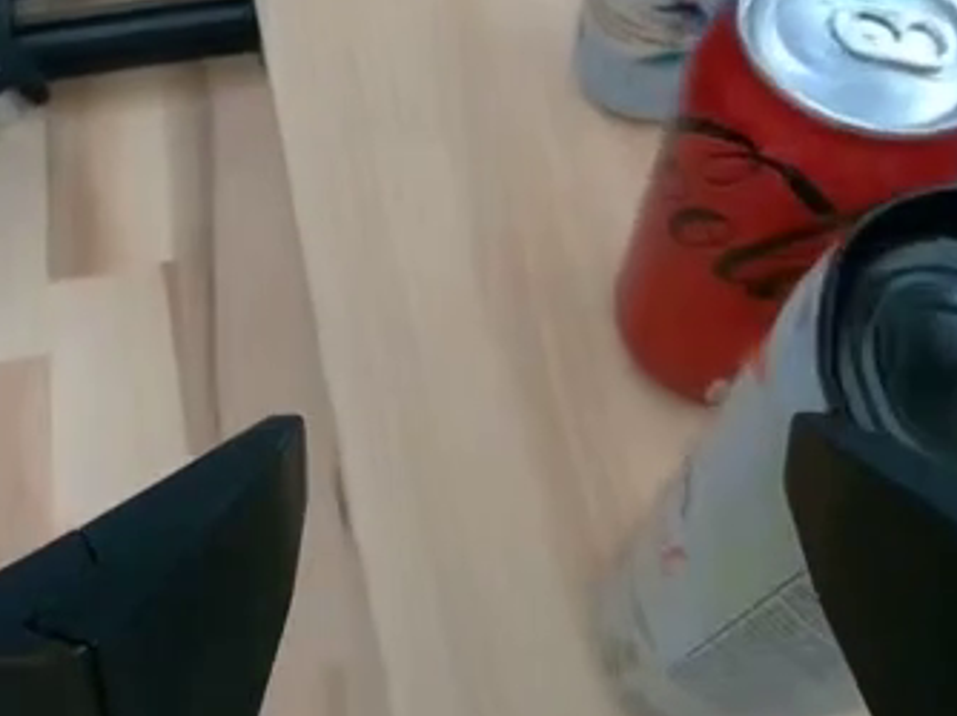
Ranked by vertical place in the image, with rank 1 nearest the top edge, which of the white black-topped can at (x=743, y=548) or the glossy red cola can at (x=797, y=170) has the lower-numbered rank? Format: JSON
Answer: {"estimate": "the glossy red cola can"}
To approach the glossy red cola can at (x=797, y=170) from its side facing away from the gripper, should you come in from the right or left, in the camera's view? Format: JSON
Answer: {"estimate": "right"}
